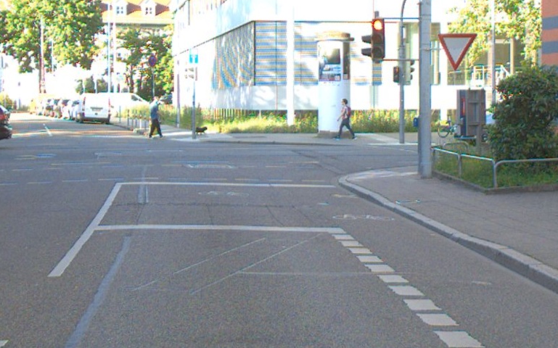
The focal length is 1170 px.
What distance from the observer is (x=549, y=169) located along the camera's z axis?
20459 millimetres

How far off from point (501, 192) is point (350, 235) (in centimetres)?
577

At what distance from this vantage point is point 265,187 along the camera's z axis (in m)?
22.7

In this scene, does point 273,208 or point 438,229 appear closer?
point 438,229

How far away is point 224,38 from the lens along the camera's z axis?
7093 cm

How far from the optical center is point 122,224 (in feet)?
50.0

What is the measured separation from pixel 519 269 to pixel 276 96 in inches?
1867

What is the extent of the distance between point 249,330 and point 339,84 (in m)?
40.1

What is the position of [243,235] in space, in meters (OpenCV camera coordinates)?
(-0.42, 0.70, 14.08)

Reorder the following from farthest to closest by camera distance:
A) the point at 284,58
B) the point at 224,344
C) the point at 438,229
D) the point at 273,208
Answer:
1. the point at 284,58
2. the point at 273,208
3. the point at 438,229
4. the point at 224,344

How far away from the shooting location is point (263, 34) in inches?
2306

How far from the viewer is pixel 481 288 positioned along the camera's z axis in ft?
33.2

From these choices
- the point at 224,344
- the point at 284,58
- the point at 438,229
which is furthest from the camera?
the point at 284,58

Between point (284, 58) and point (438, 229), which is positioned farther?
point (284, 58)

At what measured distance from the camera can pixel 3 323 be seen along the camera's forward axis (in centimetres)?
844

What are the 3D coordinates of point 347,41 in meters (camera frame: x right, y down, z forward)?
(2.80, -5.20, 47.92)

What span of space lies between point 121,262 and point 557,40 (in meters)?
19.2

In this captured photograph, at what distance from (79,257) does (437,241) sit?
176 inches

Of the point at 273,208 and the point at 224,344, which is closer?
the point at 224,344

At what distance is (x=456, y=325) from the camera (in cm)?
843

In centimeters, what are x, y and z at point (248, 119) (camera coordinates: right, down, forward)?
(-144, -251, 5579)

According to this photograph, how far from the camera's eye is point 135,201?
61.7 ft

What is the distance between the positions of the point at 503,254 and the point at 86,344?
5.94 meters
